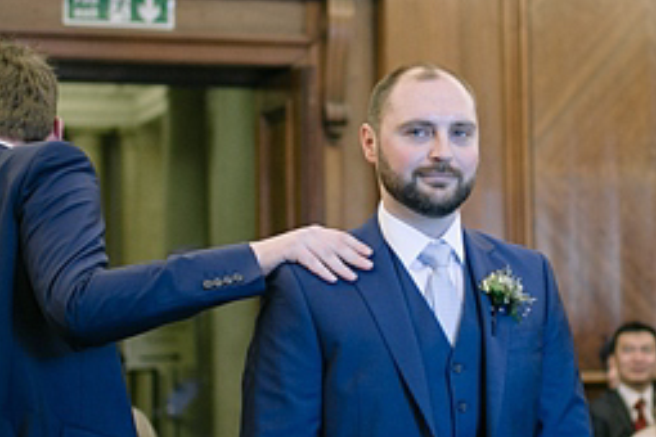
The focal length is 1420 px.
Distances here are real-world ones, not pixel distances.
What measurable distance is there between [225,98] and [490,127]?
350 cm

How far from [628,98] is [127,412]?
5078 mm

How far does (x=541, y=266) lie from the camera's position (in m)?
2.65

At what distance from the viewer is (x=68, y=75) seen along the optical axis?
623 cm

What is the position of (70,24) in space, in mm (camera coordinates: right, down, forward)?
(-1065, -810, 6154)

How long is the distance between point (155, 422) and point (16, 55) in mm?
7997

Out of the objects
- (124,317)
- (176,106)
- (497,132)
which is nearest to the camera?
(124,317)

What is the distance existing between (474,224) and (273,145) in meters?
1.02

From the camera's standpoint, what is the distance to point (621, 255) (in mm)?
6901

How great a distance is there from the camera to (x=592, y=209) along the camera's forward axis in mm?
6867

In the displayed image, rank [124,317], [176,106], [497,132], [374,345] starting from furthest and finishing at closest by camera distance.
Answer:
1. [176,106]
2. [497,132]
3. [374,345]
4. [124,317]

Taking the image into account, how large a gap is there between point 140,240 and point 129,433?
8.55 m

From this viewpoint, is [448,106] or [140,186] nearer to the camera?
[448,106]

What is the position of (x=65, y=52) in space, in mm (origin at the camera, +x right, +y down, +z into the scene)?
(-1088, -693, 6165)

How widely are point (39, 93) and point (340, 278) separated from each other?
1.88 ft

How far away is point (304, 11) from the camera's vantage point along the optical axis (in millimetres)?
6492

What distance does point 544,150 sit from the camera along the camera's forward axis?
6811 millimetres

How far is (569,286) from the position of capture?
6785 mm

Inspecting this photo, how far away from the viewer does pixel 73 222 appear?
7.07 ft

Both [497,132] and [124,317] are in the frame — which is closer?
[124,317]

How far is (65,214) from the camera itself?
7.11 ft

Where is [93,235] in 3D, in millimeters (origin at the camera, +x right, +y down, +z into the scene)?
(-341, 25, 2147)

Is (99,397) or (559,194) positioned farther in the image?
(559,194)
